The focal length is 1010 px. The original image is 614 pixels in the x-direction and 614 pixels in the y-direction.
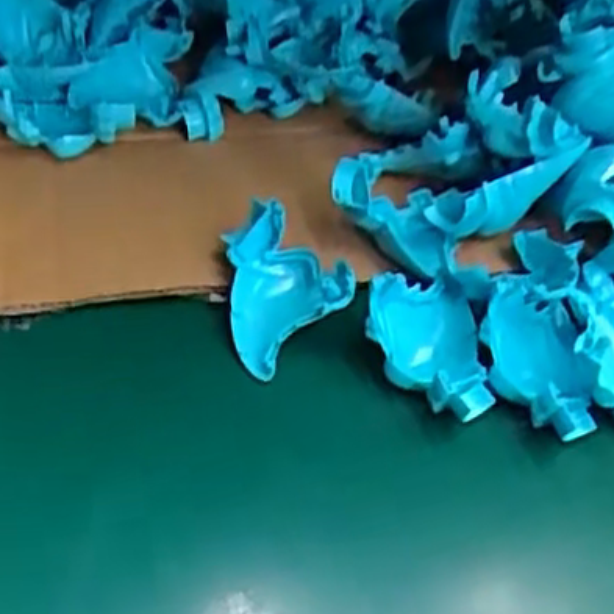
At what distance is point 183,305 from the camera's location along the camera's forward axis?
43.9cm

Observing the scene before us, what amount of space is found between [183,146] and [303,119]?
6.6 centimetres

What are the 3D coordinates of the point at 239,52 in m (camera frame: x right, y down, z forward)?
(-0.034, -0.127, 0.525)

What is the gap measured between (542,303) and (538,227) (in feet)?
0.21

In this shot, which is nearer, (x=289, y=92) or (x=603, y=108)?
(x=603, y=108)

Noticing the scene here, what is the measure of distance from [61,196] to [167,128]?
0.218ft

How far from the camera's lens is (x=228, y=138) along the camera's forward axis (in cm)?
55.1

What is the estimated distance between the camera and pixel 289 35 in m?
0.55

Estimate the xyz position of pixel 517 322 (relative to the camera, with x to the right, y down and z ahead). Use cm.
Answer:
(8.7, 0.7, 42.1)

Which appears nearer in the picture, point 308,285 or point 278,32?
point 308,285

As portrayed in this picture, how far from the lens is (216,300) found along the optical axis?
1.431 ft

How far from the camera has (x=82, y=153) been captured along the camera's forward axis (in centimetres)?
51.2

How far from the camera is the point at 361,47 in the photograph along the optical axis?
1.863ft

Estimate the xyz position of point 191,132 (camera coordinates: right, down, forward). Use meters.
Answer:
(-0.060, -0.089, 0.535)

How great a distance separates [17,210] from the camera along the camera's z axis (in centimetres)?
54.1

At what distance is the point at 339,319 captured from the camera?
0.43 m

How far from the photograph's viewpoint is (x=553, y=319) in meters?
0.44

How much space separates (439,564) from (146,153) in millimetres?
259

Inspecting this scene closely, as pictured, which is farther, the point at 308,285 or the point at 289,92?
the point at 289,92

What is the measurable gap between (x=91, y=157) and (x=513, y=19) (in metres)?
0.23

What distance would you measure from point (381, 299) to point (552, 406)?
7.9cm
